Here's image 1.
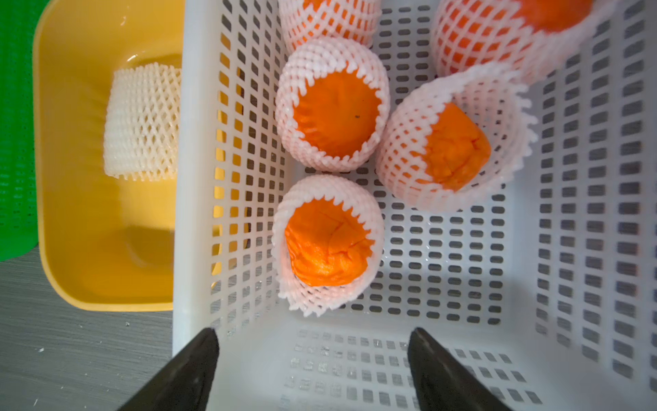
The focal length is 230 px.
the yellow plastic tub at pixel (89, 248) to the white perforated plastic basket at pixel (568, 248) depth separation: 0.051 meters.
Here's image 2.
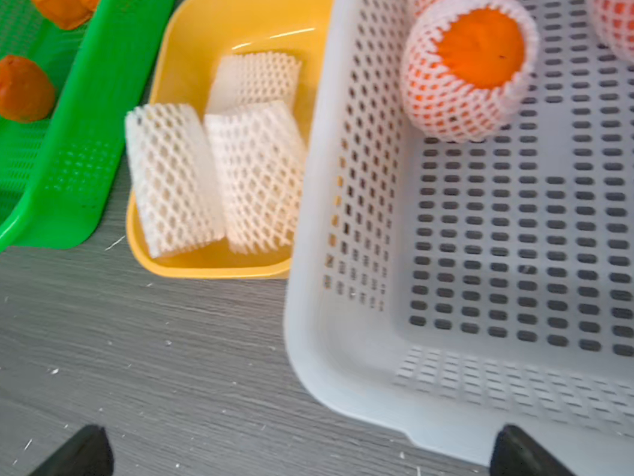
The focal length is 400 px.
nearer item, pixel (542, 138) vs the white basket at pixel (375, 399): The white basket at pixel (375, 399).
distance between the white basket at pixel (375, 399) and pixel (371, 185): 0.121 meters.
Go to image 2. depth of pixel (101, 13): 0.323 meters.
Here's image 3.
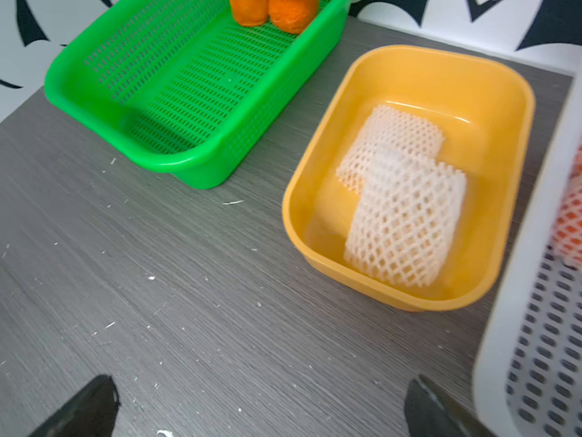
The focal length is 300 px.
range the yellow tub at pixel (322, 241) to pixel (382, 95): 0.183 meters.
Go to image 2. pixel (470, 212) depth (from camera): 0.275 meters.
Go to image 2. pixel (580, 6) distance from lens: 0.290 meters.
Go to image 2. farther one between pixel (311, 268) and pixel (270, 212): Pixel (270, 212).
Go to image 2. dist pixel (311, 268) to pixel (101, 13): 0.288 meters.
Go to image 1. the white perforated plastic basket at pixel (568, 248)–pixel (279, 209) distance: 0.199 meters.
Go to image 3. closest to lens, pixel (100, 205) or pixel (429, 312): Pixel (429, 312).
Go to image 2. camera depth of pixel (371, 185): 0.250 meters.
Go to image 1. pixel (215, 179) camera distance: 0.129 meters.
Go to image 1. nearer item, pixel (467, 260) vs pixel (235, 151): Pixel (235, 151).
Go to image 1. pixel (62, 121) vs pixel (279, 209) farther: Pixel (62, 121).
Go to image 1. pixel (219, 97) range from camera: 0.130 meters.
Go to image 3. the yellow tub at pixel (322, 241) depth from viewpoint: 0.307 meters.
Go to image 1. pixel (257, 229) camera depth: 0.173 meters.
